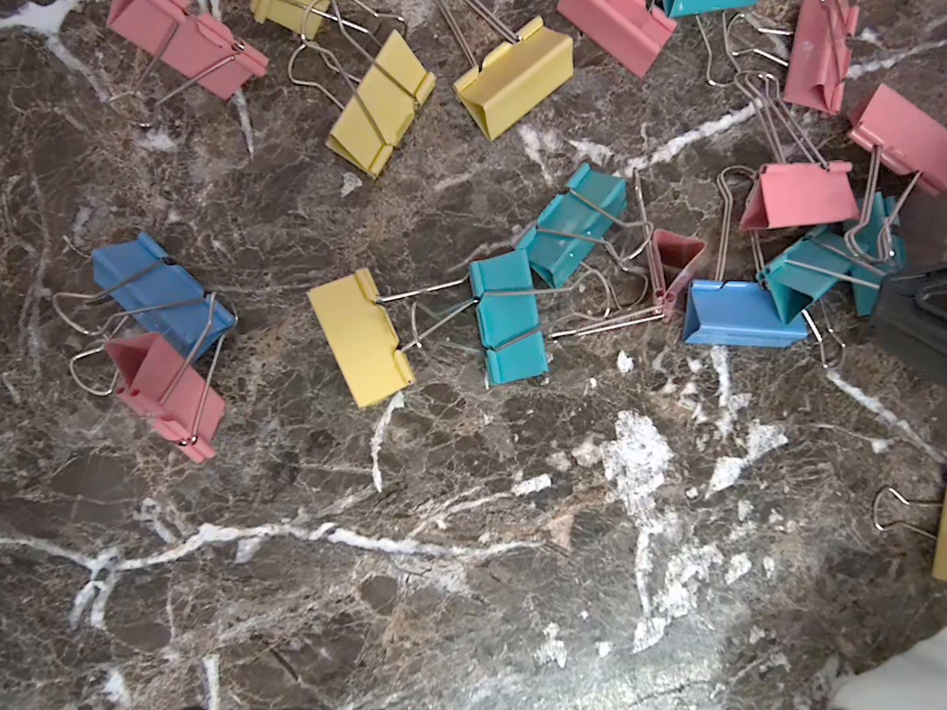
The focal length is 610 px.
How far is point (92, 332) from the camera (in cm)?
25.9
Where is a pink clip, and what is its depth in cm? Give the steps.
Location: (921, 147)
Edges: (887, 167), (926, 114)
Size in pixels = √((926 − 887)² + (167 − 114)²) = 66 px
True size ≈ 3.0 cm
Depth = focal length × true size ÷ size in pixels = 610 × 3.0 ÷ 66 = 27.7 cm
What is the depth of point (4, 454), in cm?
25.4
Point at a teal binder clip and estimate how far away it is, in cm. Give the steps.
Location: (583, 211)
Edges: (536, 274), (616, 177)
Size in pixels = √((616 − 536)² + (274 − 177)²) = 126 px
True size ≈ 5.4 cm
Depth = focal length × true size ÷ size in pixels = 610 × 5.4 ÷ 126 = 26.1 cm
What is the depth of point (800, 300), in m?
0.27
